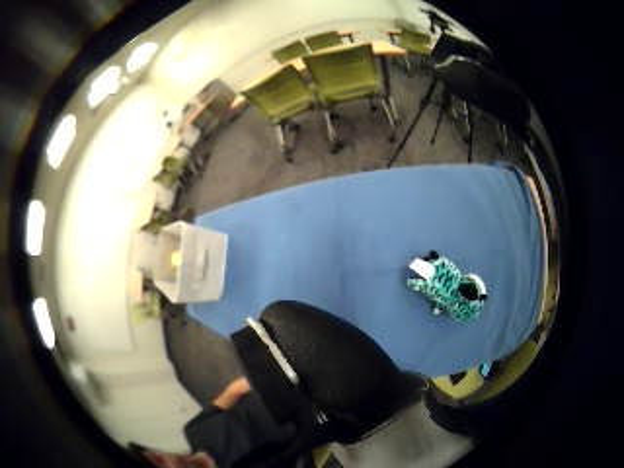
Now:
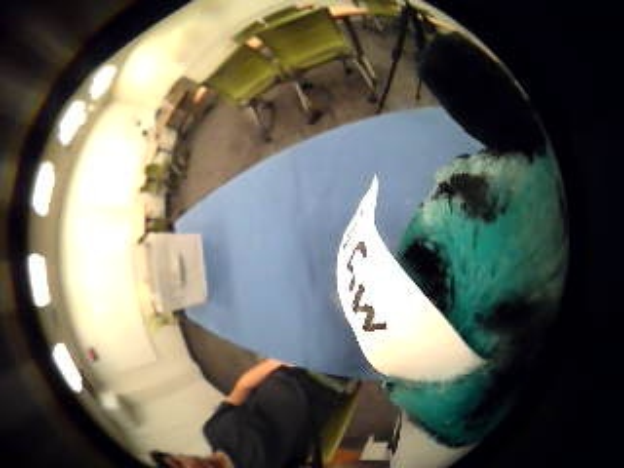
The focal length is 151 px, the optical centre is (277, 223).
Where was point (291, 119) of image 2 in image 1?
[314, 145]
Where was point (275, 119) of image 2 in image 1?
[299, 142]
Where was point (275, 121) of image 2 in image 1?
[299, 144]
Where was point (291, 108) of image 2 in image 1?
[317, 134]
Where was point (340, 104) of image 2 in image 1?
[361, 138]
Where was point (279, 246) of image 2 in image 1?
[312, 255]
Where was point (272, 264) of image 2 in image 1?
[302, 269]
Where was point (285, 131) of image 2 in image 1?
[307, 155]
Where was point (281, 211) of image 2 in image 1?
[318, 227]
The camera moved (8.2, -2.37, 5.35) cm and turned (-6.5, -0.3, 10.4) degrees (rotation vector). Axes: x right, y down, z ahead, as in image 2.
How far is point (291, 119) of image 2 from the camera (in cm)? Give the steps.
Match in image 1: (314, 145)
Lens distortion: too large to triangulate
Depth by eye ~ 111.7 cm
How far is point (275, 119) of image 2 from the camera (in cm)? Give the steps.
Match in image 1: (299, 142)
Lens distortion: too large to triangulate
Depth by eye ~ 121.2 cm
